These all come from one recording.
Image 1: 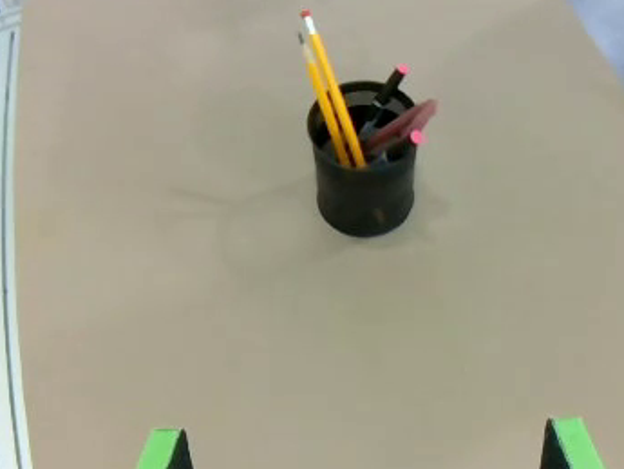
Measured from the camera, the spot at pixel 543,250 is 51.7 centimeters away.
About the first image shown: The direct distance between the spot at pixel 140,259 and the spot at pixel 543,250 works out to 33.6 centimeters.
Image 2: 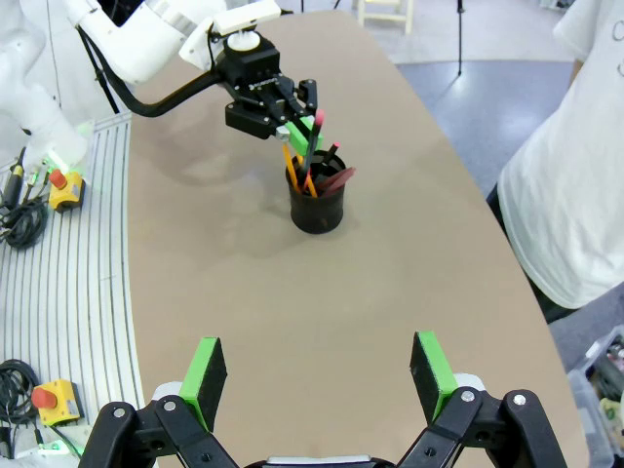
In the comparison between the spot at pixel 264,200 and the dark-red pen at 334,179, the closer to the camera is the dark-red pen at 334,179.
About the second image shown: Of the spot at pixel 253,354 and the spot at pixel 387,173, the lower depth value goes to the spot at pixel 253,354.
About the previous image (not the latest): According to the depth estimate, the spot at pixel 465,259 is 51.9 centimeters from the camera.
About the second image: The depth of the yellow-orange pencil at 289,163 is 47.1 centimeters.
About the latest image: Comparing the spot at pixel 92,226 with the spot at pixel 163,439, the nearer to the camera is the spot at pixel 163,439.
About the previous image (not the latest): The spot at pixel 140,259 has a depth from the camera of 54.3 centimeters.
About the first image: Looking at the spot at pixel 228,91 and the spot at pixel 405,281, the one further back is the spot at pixel 228,91.
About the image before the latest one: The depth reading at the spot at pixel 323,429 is 46.4 centimeters.
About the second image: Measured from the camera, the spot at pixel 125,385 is 55.5 centimeters away.
